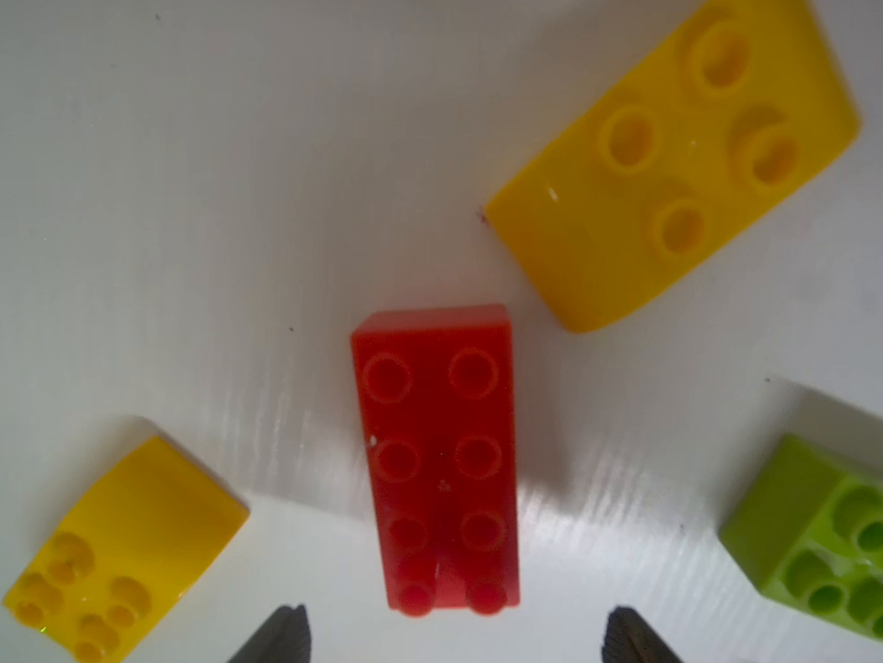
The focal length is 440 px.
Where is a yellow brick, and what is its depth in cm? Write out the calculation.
Location: (729, 117)
Edges: (621, 80), (738, 232)
Span in pixels = √((738 - 621)² + (232 - 80)²) = 192 px
True span ≈ 3.1 cm
Distance from the camera = focal length · true span / span in pixels = 440 · 3.1 / 192 = 7.1 cm
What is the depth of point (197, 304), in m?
0.102
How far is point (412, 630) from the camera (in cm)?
13.0
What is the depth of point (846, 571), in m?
0.096
